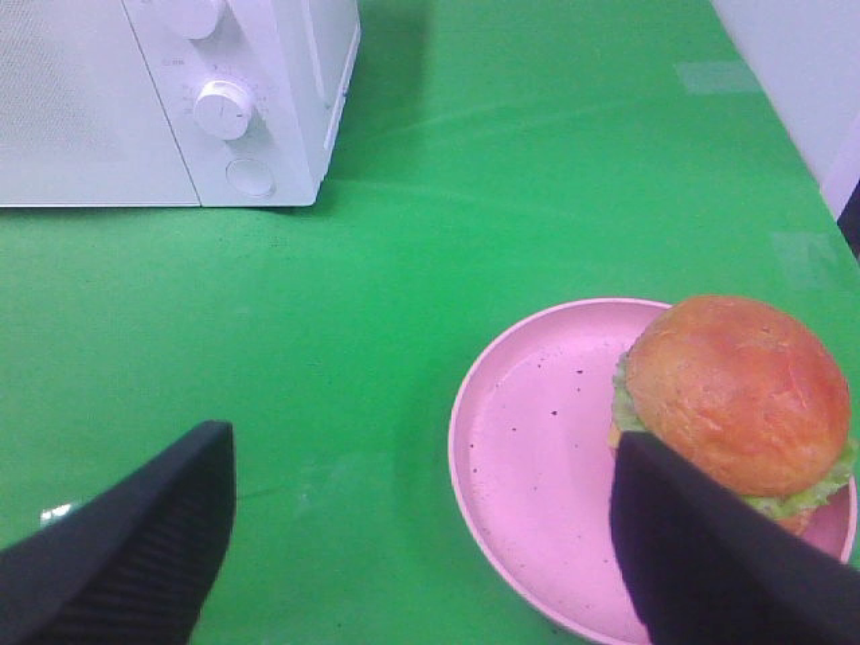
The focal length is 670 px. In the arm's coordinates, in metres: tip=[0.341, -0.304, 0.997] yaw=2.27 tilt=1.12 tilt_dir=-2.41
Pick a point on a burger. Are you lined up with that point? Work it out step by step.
Burger: at (733, 390)
Where the gripper would land if lowered vertically: below the image
Gap right in the image ≈ 0.134 m
Gap up in the image ≈ 0.122 m
Image right, in the arm's axes = (cos(yaw), sin(yaw)) = (cos(2.27), sin(2.27)) = (-0.644, 0.765)
Image up, in the arm's axes = (-sin(yaw), cos(yaw)) = (-0.765, -0.644)
Move = gap right × image right + gap up × image up = 0.134 × (-0.644, 0.765) + 0.122 × (-0.765, -0.644) = (-0.180, 0.024) m
Target = tip + move = (0.341, -0.304) + (-0.180, 0.024) = (0.161, -0.280) m
Length of the move = √((-0.180)² + 0.024²) = 0.182 m
Lined up (within 0.02 m)? 0.182 ≥ 0.02, so no
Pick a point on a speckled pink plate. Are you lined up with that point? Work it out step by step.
Speckled pink plate: at (538, 458)
Where the gripper would land if lowered vertically: below the image
Gap right in the image ≈ 0.053 m
Gap up in the image ≈ 0.136 m
Image right, in the arm's axes = (cos(yaw), sin(yaw)) = (cos(2.27), sin(2.27)) = (-0.644, 0.765)
Image up, in the arm's axes = (-sin(yaw), cos(yaw)) = (-0.765, -0.644)
Move = gap right × image right + gap up × image up = 0.053 × (-0.644, 0.765) + 0.136 × (-0.765, -0.644) = (-0.138, -0.047) m
Target = tip + move = (0.341, -0.304) + (-0.138, -0.047) = (0.203, -0.351) m
Length of the move = √((-0.138)² + (-0.047)²) = 0.146 m
Lined up (within 0.02 m)? 0.146 ≥ 0.02, so no
